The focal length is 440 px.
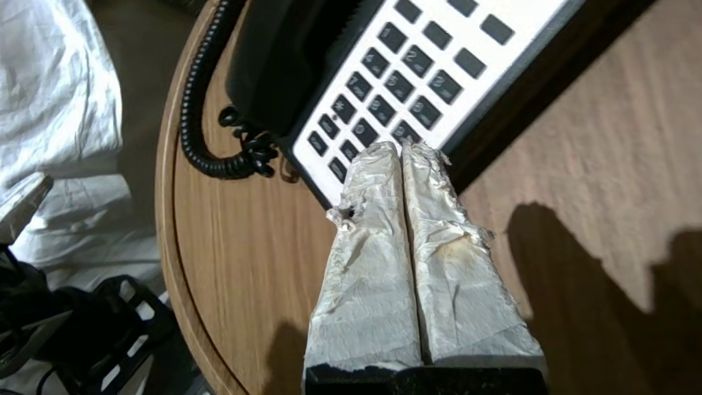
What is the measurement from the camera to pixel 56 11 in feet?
1.46

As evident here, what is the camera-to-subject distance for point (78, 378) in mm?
555

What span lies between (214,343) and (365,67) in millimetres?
238

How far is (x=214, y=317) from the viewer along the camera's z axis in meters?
0.34

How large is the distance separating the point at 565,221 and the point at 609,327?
1.97 inches

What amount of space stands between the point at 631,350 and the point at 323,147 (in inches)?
7.00

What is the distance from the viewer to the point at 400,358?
69 millimetres

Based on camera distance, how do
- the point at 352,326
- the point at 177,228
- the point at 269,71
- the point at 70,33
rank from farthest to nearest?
the point at 70,33, the point at 177,228, the point at 269,71, the point at 352,326

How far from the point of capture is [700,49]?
17.4 centimetres

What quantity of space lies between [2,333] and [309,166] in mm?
401

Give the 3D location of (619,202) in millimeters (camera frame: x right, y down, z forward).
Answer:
(120, 2, 194)

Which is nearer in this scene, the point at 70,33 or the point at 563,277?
the point at 563,277

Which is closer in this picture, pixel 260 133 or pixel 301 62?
pixel 301 62

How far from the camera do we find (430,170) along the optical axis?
103mm

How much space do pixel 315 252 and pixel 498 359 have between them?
0.23 m

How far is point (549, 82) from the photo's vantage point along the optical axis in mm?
213

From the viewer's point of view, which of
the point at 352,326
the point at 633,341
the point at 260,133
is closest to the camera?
the point at 352,326

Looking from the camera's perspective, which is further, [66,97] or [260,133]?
[66,97]

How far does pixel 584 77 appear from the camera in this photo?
0.20 m

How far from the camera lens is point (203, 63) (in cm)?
35.8

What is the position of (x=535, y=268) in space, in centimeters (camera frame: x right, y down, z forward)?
(9.0, 3.5, 21.5)

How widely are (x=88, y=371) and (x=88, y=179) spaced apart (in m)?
0.24

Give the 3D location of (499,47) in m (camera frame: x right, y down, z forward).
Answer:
(0.063, -0.063, 0.183)
